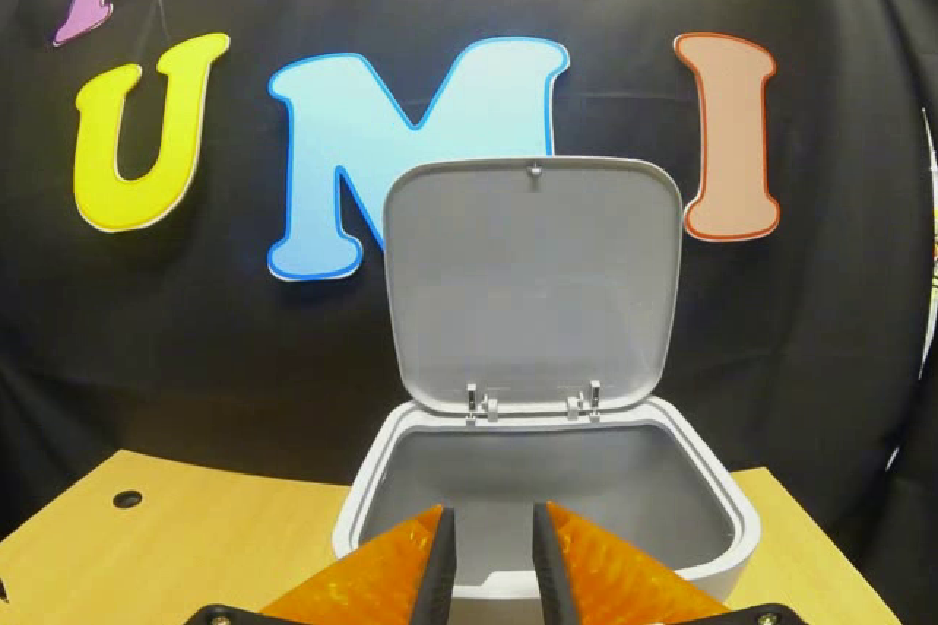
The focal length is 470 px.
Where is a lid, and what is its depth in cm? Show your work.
Pixel: (529, 241)
Edges: (387, 284), (677, 284)
Size in the image = 677 - 387 = 290 px
Actual size: about 18.9 cm
Depth = focal length * actual size / size in the image = 470 * 18.9 / 290 = 30.6 cm
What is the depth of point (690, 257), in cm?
51.8
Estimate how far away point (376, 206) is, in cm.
48.1
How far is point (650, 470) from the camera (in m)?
0.32
